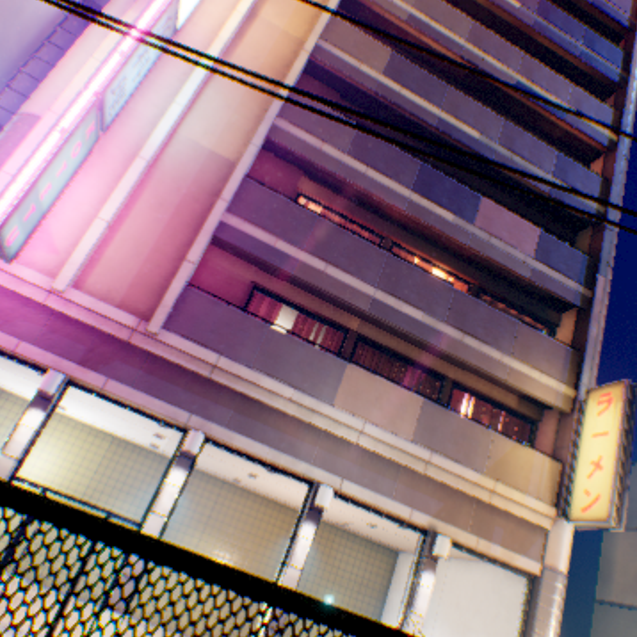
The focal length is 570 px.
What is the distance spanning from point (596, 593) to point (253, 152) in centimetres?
2304

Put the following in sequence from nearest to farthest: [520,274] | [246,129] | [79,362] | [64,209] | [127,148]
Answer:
[79,362]
[64,209]
[127,148]
[246,129]
[520,274]

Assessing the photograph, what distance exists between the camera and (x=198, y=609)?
17.5m

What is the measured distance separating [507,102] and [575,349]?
29.2 ft

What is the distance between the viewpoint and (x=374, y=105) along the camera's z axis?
1688 centimetres

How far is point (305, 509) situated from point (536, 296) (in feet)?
31.6

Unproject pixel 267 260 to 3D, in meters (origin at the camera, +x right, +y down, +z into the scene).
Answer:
(-1.14, -1.34, 13.17)

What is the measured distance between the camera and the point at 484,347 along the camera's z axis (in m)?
14.3

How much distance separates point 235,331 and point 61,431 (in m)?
8.66

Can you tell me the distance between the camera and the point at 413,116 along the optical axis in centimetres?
1600

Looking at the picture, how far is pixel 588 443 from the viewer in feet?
43.8

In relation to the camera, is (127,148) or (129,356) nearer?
(129,356)

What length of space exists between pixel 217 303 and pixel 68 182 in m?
3.93

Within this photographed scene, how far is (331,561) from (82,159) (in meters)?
14.4

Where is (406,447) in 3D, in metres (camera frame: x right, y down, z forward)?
(2.01, 2.90, 12.83)

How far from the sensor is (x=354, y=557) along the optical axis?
19344mm

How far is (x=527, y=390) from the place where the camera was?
563 inches

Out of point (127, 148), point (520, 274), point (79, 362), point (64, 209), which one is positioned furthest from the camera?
point (520, 274)

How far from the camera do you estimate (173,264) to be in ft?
41.5

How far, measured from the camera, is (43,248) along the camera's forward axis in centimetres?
1191

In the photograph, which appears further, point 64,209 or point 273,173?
point 273,173

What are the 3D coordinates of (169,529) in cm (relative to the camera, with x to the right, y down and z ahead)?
(-451, 645, 1793)

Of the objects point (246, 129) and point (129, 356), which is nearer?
point (129, 356)
